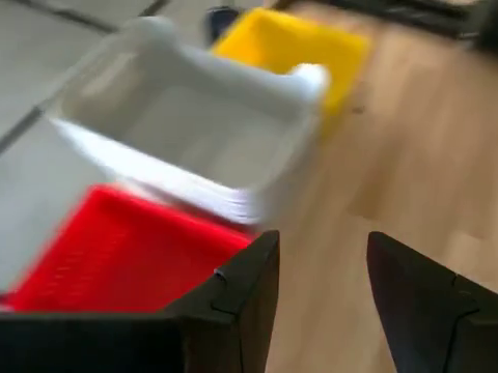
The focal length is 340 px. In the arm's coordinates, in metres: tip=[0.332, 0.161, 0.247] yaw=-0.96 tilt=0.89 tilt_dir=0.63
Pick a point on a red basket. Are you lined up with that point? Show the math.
Red basket: pixel (120, 254)
Spot straight below the gripper: (318, 341)
Offset right in the picture ≈ -0.194 m
Offset up in the picture ≈ 0.075 m
Picture right, in the arm's axes = (cos(yaw), sin(yaw)) = (cos(-0.96), sin(-0.96)) = (0.574, -0.819)
Picture up, in the arm's axes = (-sin(yaw), cos(yaw)) = (0.819, 0.574)
Move = offset right × picture right + offset up × picture up = -0.194 × (0.574, -0.819) + 0.075 × (0.819, 0.574) = (-0.050, 0.202) m
Target = tip + move = (0.332, 0.161) + (-0.050, 0.202) = (0.282, 0.363) m
Distance to move = √((-0.050)² + 0.202²) = 0.208 m
Lined up (within 0.02 m)? 0.208 ≥ 0.02, so no
